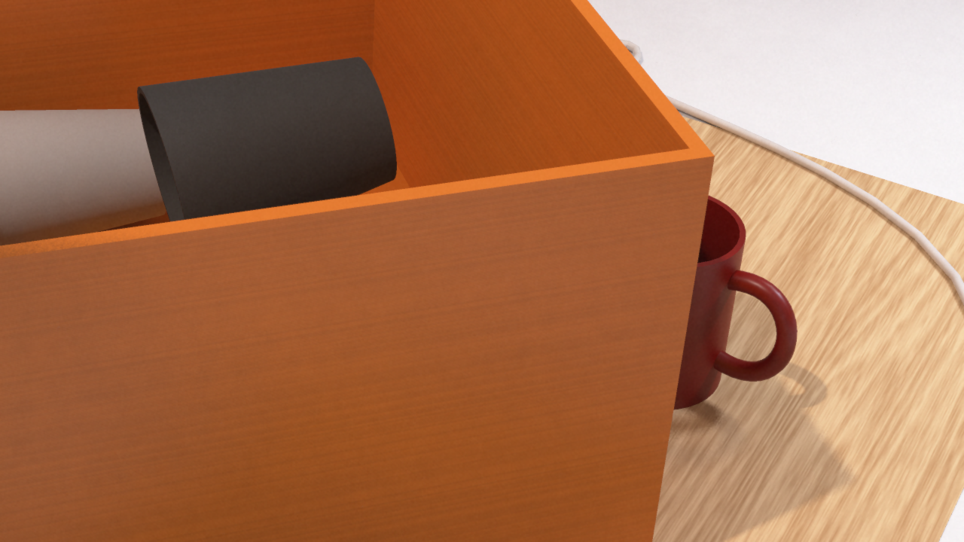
[INFO] lens-to-cup @ 267,138 distance: 852 mm
[INFO] lens-to-surface at 32,124 distance: 961 mm
[INFO] lens-to-surface at 203,71 distance: 1073 mm
[INFO] lens-to-surface at 212,175 distance: 842 mm
